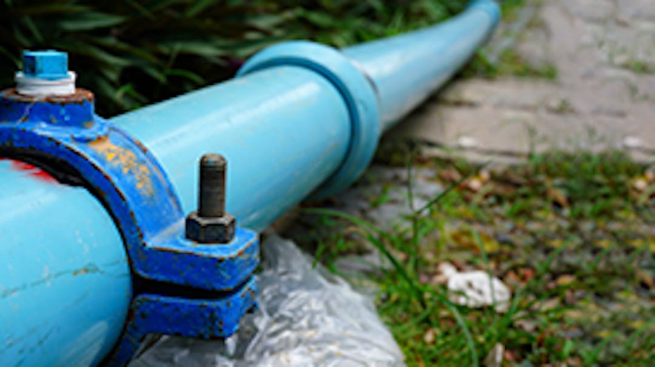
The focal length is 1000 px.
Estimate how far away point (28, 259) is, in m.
0.41
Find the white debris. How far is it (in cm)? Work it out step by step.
Pixel: (476, 288)
Opposite edges: (439, 269), (509, 301)
Size in the image = √((509 - 439)² + (301 - 269)²) = 77 px
Actual size ≈ 5.9 cm
Depth = focal length × actual size / size in the image = 1000 × 5.9 / 77 = 76.6 cm
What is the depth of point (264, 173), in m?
0.59
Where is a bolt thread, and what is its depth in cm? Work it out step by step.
Pixel: (212, 186)
Opposite edges: (211, 217), (213, 153)
Size in the image = √((213 - 211)² + (217 - 153)²) = 64 px
Actual size ≈ 2.9 cm
Depth = focal length × actual size / size in the image = 1000 × 2.9 / 64 = 45.3 cm
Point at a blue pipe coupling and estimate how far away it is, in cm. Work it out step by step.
Pixel: (347, 90)
Opposite edges: (296, 40), (369, 162)
Size in the image = √((369 - 296)² + (162 - 40)²) = 142 px
Actual size ≈ 10.5 cm
Depth = focal length × actual size / size in the image = 1000 × 10.5 / 142 = 73.9 cm
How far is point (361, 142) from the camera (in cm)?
75.6
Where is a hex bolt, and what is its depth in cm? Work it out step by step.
Pixel: (211, 204)
Opposite edges: (209, 243), (213, 154)
Size in the image = √((213 - 209)² + (243 - 154)²) = 89 px
Actual size ≈ 4.1 cm
Depth = focal length × actual size / size in the image = 1000 × 4.1 / 89 = 46.1 cm
